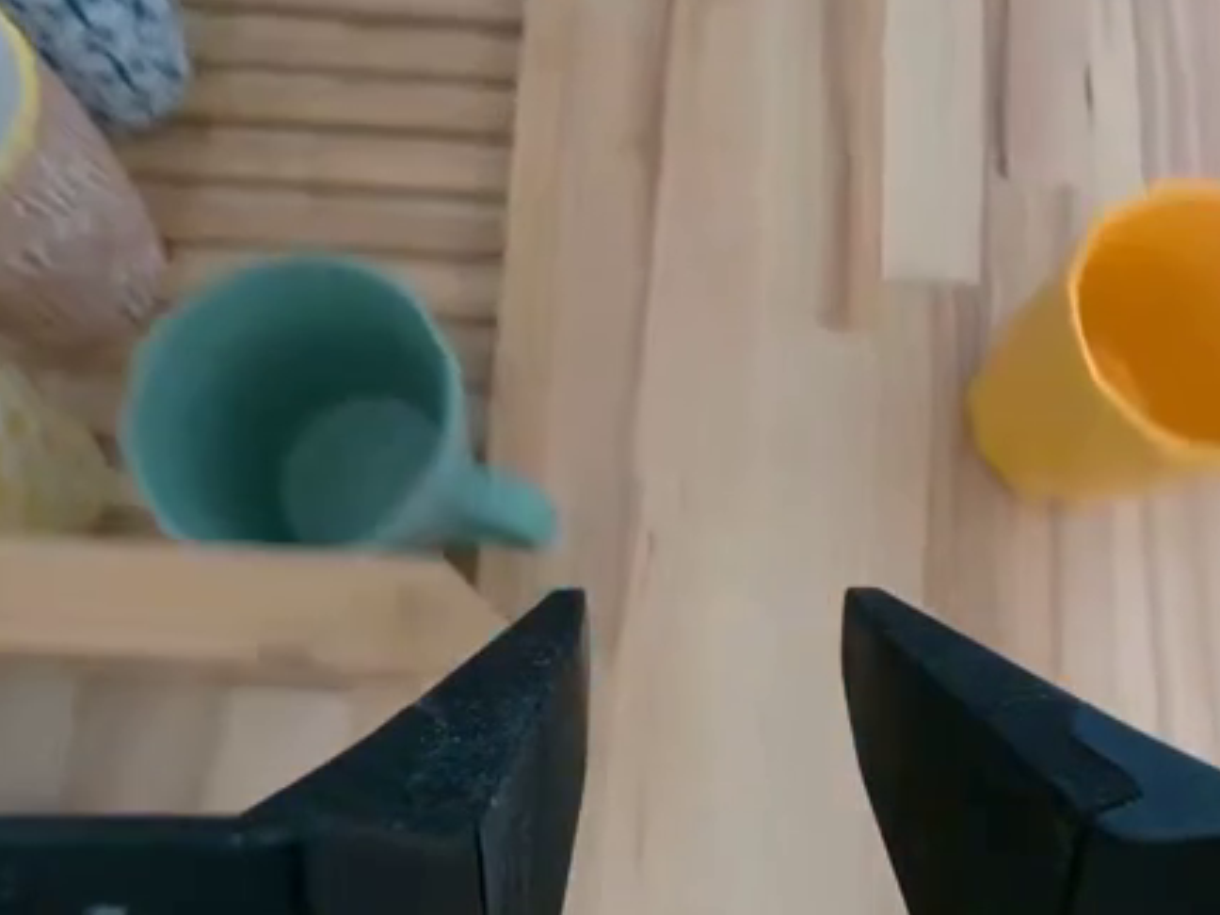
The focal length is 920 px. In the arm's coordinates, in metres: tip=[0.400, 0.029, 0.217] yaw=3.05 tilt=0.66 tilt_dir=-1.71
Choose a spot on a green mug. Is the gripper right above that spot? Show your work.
Green mug: at (292, 427)
Spot straight below the gripper: (643, 706)
Offset right in the picture ≈ -0.125 m
Offset up in the picture ≈ 0.093 m
Picture right, in the arm's axes = (cos(yaw), sin(yaw)) = (cos(3.05), sin(3.05)) = (-0.996, 0.091)
Picture up, in the arm's axes = (-sin(yaw), cos(yaw)) = (-0.091, -0.996)
Move = offset right × picture right + offset up × picture up = -0.125 × (-0.996, 0.091) + 0.093 × (-0.091, -0.996) = (0.116, -0.104) m
Target = tip + move = (0.400, 0.029) + (0.116, -0.104) = (0.516, -0.075) m
Length of the move = √(0.116² + (-0.104)²) = 0.156 m
Lined up (within 0.02 m)? 0.156 ≥ 0.02, so no
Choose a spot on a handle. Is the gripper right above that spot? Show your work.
Handle: at (512, 518)
Spot straight below the gripper: (643, 706)
Offset right in the picture ≈ -0.040 m
Offset up in the picture ≈ 0.046 m
Picture right, in the arm's axes = (cos(yaw), sin(yaw)) = (cos(3.05), sin(3.05)) = (-0.996, 0.091)
Picture up, in the arm's axes = (-sin(yaw), cos(yaw)) = (-0.091, -0.996)
Move = offset right × picture right + offset up × picture up = -0.040 × (-0.996, 0.091) + 0.046 × (-0.091, -0.996) = (0.036, -0.049) m
Target = tip + move = (0.400, 0.029) + (0.036, -0.049) = (0.436, -0.020) m
Length of the move = √(0.036² + (-0.049)²) = 0.061 m
Lined up (within 0.02 m)? 0.061 ≥ 0.02, so no
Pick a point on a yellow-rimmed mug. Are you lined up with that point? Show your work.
Yellow-rimmed mug: at (1176, 365)
Spot straight below the gripper: (643, 706)
Offset right in the picture ≈ 0.194 m
Offset up in the picture ≈ 0.119 m
Picture right, in the arm's axes = (cos(yaw), sin(yaw)) = (cos(3.05), sin(3.05)) = (-0.996, 0.091)
Picture up, in the arm's axes = (-sin(yaw), cos(yaw)) = (-0.091, -0.996)
Move = offset right × picture right + offset up × picture up = 0.194 × (-0.996, 0.091) + 0.119 × (-0.091, -0.996) = (-0.204, -0.101) m
Target = tip + move = (0.400, 0.029) + (-0.204, -0.101) = (0.196, -0.072) m
Length of the move = √((-0.204)² + (-0.101)²) = 0.228 m
Lined up (within 0.02 m)? 0.228 ≥ 0.02, so no
